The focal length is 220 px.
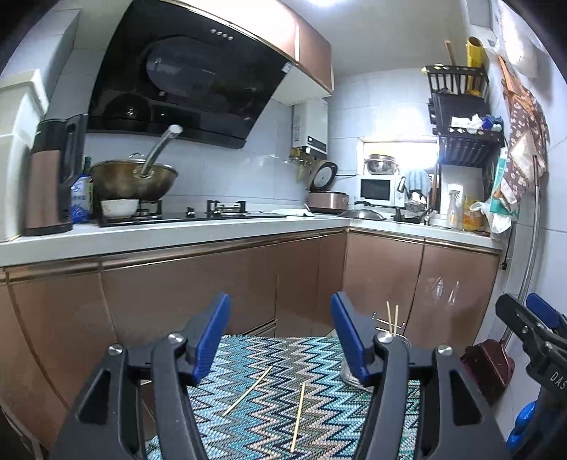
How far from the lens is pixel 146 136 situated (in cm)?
80.4

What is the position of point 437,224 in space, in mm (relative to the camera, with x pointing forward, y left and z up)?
(1274, -1135, 99)

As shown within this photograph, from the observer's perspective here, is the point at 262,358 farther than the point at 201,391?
Yes

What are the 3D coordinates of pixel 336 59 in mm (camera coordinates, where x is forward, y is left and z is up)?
(1330, -472, 1517)

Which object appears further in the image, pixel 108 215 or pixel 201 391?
pixel 108 215

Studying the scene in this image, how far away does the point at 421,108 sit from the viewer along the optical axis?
1.228 meters

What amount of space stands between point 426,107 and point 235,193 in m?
1.623

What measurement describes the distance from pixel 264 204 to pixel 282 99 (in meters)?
0.804

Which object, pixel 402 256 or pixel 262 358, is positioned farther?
pixel 402 256

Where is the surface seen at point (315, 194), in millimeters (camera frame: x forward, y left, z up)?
(1626, -264, 336)

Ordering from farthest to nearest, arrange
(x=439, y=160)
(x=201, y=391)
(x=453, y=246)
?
(x=439, y=160), (x=453, y=246), (x=201, y=391)

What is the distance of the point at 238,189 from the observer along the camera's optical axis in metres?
1.277

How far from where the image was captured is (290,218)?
0.840 m

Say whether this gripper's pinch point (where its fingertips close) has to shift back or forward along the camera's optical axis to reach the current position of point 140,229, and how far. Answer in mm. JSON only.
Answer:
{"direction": "forward", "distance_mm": 265}

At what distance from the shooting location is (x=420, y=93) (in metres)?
1.194

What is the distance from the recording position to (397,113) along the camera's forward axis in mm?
1371

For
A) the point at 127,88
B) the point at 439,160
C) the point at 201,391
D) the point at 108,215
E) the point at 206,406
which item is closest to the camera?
the point at 206,406

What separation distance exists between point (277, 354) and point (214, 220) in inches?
16.93

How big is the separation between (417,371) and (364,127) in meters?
1.920

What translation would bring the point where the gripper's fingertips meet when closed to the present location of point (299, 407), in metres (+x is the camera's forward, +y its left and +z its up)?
(0.213, -0.038, -0.310)

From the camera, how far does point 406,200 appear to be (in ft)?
4.462

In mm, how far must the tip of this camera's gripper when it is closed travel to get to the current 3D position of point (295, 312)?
833

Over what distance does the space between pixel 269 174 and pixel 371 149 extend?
930 millimetres

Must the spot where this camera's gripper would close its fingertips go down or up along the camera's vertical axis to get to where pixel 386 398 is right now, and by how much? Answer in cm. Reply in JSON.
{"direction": "down", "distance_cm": 1.8}

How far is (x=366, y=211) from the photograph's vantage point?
1215 mm

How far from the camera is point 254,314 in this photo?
28.27 inches

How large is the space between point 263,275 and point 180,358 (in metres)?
0.656
